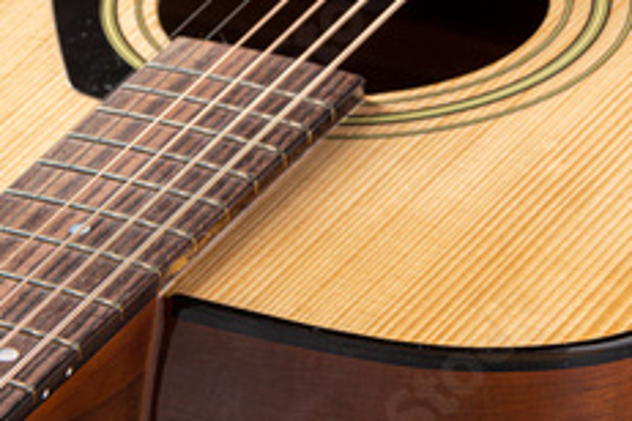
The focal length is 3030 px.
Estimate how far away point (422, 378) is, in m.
0.661
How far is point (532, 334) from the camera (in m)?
0.663
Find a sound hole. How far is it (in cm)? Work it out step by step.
Location: (406, 42)
Opposite edges: (162, 6), (545, 12)
Apparent size = √((545 - 162)² + (12 - 6)²) = 383 px
True size ≈ 10.3 cm
Depth = focal length · true size / apparent size = 3030 · 10.3 / 383 = 81.5 cm
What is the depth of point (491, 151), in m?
0.714
